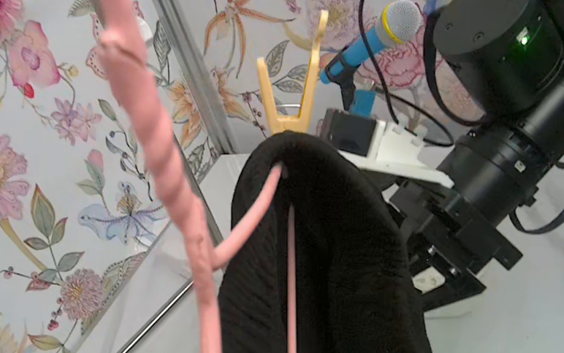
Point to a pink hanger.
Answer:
(209,351)

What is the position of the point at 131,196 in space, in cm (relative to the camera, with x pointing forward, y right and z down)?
(93.7, -30.0, 3.8)

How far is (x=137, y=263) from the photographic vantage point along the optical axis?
94.1 centimetres

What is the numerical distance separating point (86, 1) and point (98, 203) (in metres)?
0.331

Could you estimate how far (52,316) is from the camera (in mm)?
773

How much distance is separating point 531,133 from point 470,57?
67 mm

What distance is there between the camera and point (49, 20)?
790 millimetres

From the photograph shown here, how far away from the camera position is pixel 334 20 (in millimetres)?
898

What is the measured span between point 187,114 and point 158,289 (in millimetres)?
400

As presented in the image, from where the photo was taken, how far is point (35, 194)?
2.493ft

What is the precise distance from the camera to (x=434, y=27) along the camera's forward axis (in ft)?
1.163

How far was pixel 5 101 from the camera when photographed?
720 mm

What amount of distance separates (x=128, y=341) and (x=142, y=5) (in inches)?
23.24

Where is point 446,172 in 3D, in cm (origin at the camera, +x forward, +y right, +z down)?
(36.3, 11.1, 0.0)

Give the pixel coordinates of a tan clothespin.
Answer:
(305, 108)

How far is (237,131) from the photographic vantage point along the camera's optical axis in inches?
44.82
